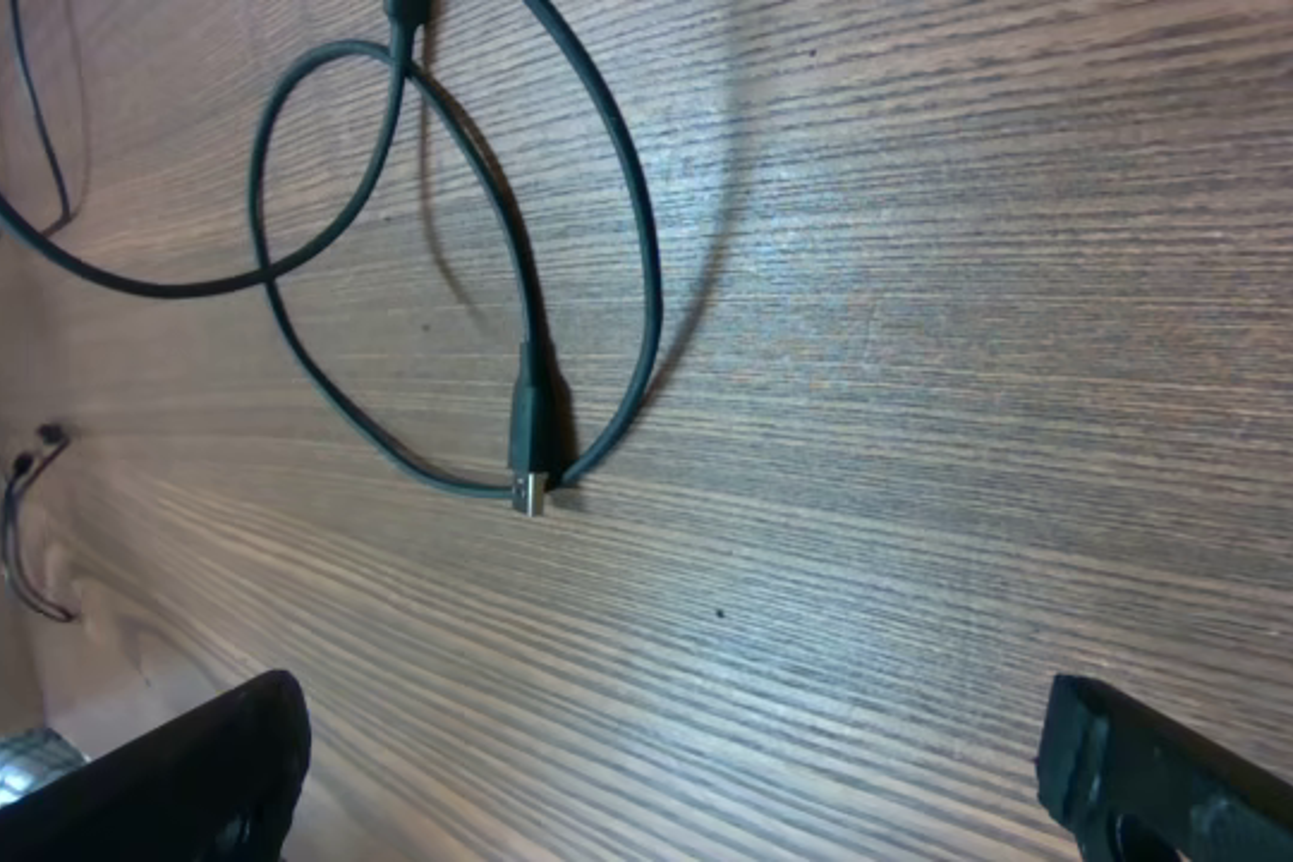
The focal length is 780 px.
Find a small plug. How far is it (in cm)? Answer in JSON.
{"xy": [537, 417], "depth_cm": 21.7}
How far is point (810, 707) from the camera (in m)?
0.189
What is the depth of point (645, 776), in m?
0.231
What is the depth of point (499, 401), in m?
0.238
